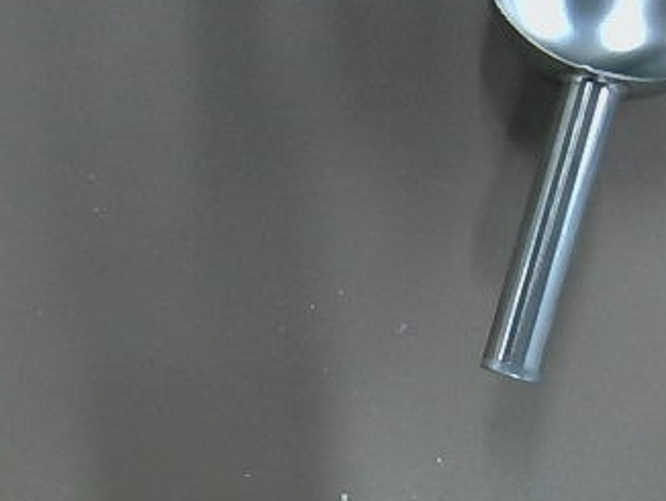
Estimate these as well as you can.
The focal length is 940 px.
The image puts pixel column 626, row 123 at a depth of 33.3 centimeters.
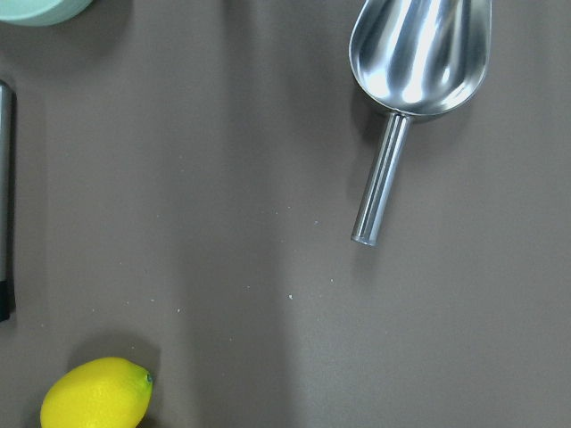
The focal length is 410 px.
The image puts pixel column 227, row 379 at a depth of 35.4 centimeters.
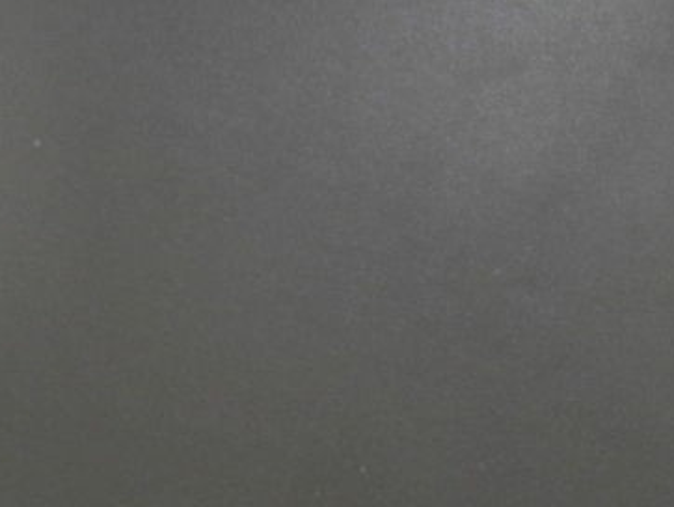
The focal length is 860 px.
The image puts pixel column 663, row 399 at a depth of 20.5 centimeters.
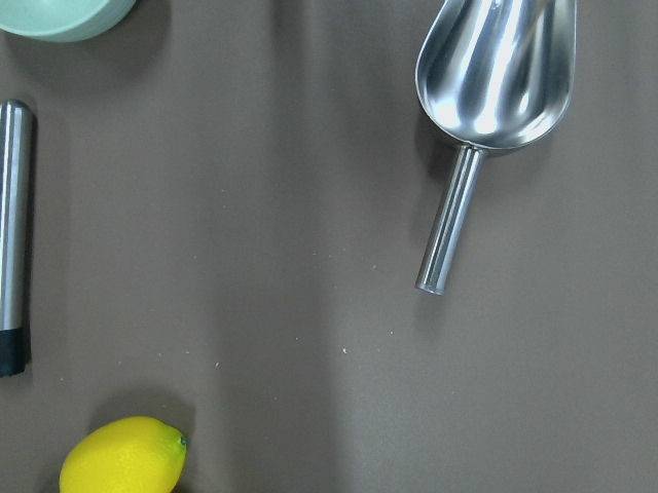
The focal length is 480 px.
The image puts pixel column 105, row 179 at a depth of 36.6 centimeters.
